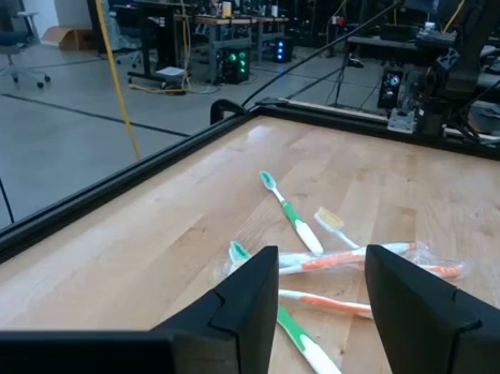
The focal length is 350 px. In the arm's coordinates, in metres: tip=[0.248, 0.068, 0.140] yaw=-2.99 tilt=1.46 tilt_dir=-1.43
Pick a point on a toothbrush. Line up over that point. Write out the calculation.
Toothbrush: at (303, 229)
Spot straight below the gripper: below the picture
Gap right in the picture ≈ 0.016 m
Gap up in the picture ≈ 0.240 m
Picture right, in the arm's axes = (cos(yaw), sin(yaw)) = (cos(-2.99), sin(-2.99)) = (-0.989, -0.151)
Picture up, in the arm's axes = (-sin(yaw), cos(yaw)) = (0.151, -0.989)
Move = gap right × picture right + gap up × picture up = 0.016 × (-0.989, -0.151) + 0.240 × (0.151, -0.989) = (0.020, -0.240) m
Target = tip + move = (0.248, 0.068) + (0.020, -0.240) = (0.268, -0.172) m
Length of the move = √(0.020² + (-0.240)²) = 0.241 m
Lined up to begin with (within 0.02 m)? 0.241 ≥ 0.02, so no
